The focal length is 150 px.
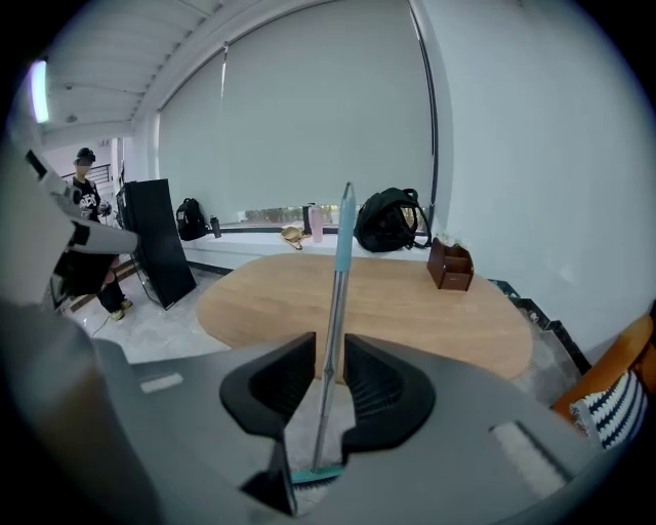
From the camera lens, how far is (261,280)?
507mm

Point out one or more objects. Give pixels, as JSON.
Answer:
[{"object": "broom", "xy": [339, 256]}]

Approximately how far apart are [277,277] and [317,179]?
0.810m

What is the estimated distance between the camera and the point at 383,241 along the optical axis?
82.3 cm

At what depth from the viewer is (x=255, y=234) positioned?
1.403 m

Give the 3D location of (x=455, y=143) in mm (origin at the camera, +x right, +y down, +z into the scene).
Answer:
(619, -581, 531)

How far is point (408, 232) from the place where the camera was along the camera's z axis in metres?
0.805

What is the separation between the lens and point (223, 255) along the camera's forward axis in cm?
134.1

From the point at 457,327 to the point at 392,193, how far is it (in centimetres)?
73.8

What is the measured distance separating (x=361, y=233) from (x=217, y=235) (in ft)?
4.870

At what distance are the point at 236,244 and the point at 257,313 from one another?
1104mm

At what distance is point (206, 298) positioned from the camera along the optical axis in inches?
16.11

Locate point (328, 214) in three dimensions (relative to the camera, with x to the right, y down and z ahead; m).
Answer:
(-0.021, -0.366, 1.229)

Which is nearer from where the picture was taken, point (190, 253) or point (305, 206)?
point (305, 206)

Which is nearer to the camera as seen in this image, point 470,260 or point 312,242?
point 470,260

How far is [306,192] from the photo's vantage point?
3.555 ft

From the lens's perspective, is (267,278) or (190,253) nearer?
(267,278)

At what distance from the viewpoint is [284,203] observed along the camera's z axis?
1.169 metres
